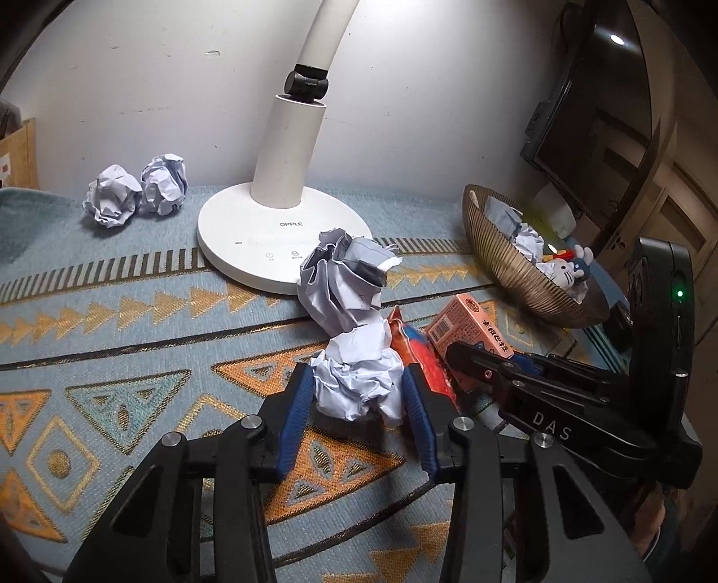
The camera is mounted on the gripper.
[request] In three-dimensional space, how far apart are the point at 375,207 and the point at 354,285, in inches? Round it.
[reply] Roughly 9in in a straight line.
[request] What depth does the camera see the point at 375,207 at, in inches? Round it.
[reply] 13in or so.
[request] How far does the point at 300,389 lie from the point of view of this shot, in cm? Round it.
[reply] It's about 10cm away.
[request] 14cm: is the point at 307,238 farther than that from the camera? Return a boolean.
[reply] True
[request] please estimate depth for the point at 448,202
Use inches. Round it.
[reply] The camera is 17in from the point at 448,202.
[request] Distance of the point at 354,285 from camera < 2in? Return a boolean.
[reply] False
